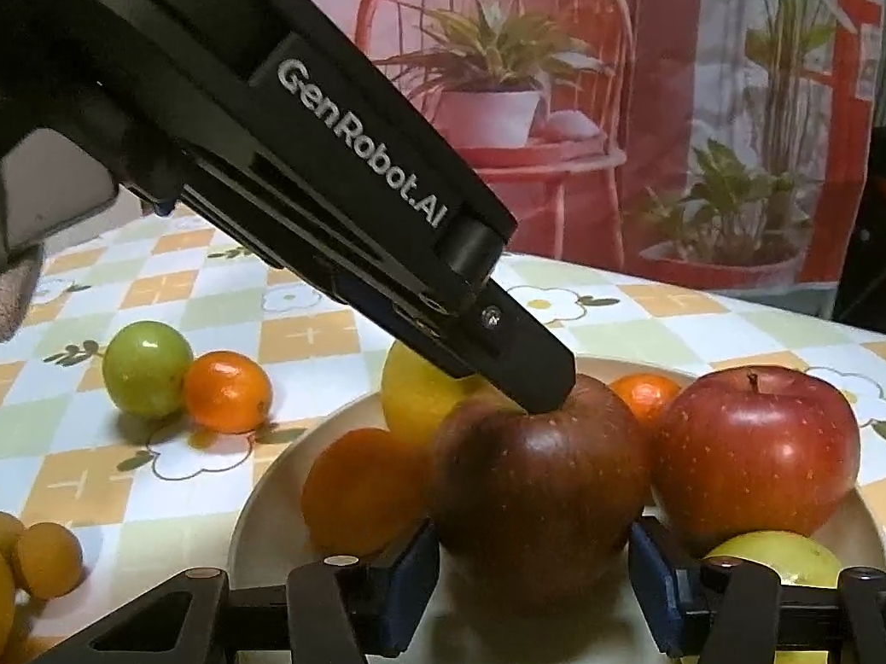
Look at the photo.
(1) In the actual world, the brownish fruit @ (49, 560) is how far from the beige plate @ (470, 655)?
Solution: 145 mm
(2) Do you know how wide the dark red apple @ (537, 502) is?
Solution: 49 mm
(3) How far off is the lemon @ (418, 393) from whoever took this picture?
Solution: 201 mm
